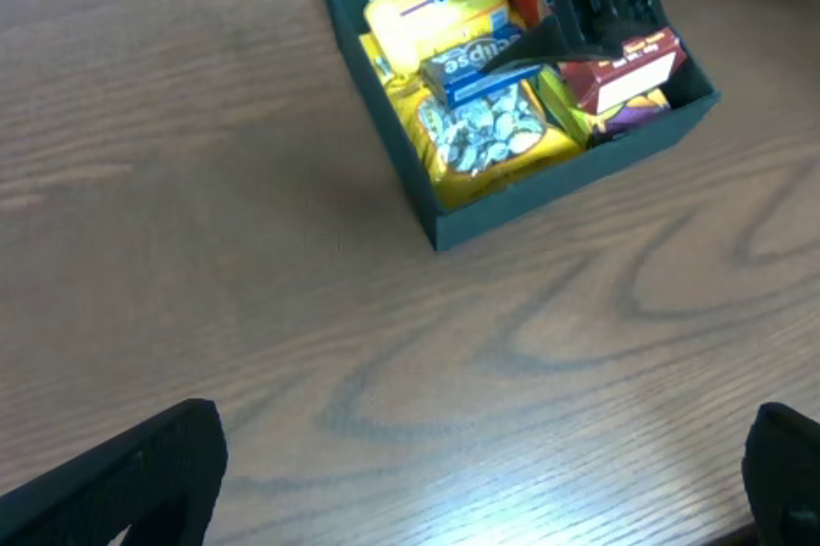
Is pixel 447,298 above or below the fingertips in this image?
Above.

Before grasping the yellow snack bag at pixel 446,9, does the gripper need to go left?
Yep.

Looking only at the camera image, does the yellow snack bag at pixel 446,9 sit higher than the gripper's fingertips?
Yep.

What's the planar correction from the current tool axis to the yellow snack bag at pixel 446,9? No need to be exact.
2 centimeters left, 4 centimeters up.

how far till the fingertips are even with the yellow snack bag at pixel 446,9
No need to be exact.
~33 centimeters.

